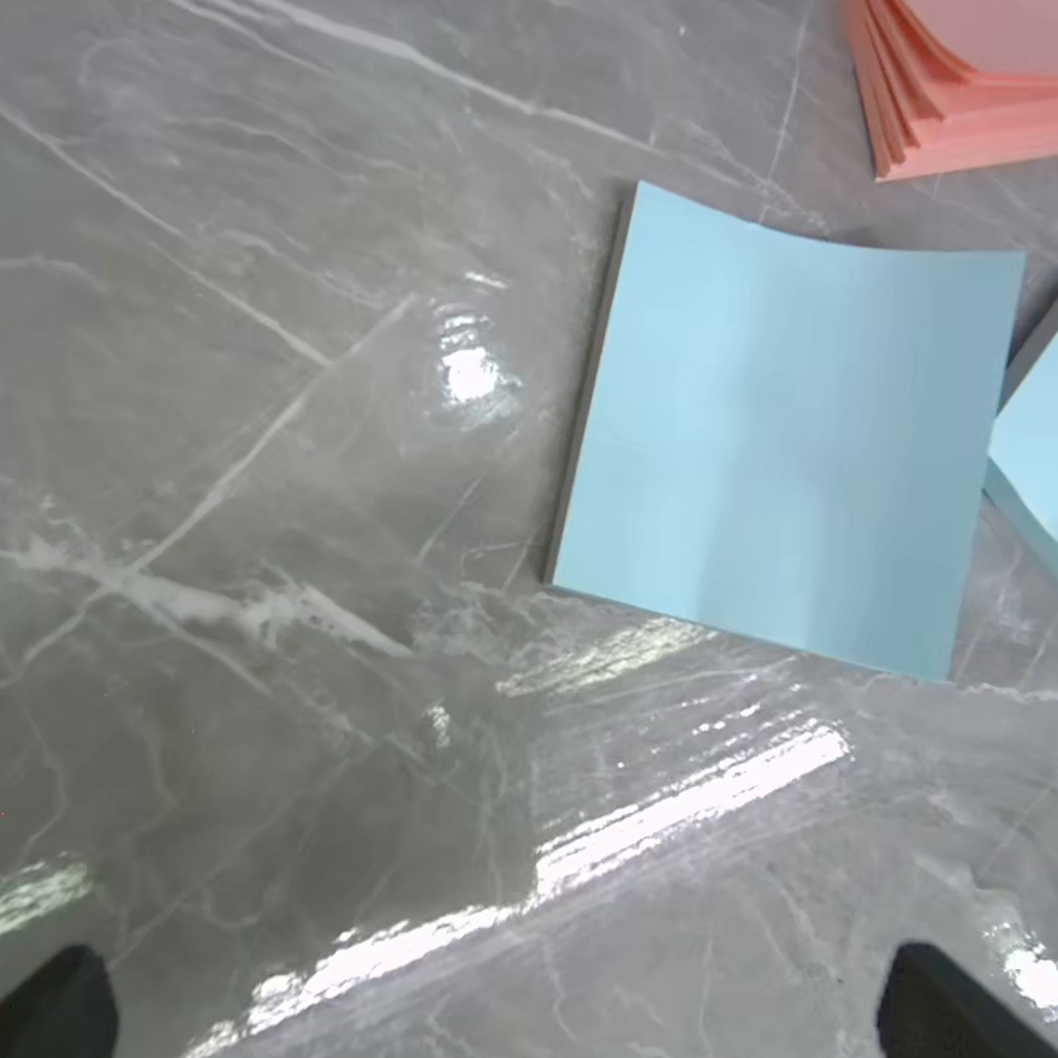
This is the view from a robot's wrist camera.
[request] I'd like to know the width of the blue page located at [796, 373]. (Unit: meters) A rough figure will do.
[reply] 0.08 meters.
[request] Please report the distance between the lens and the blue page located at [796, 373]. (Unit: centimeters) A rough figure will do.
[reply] 17 centimeters.
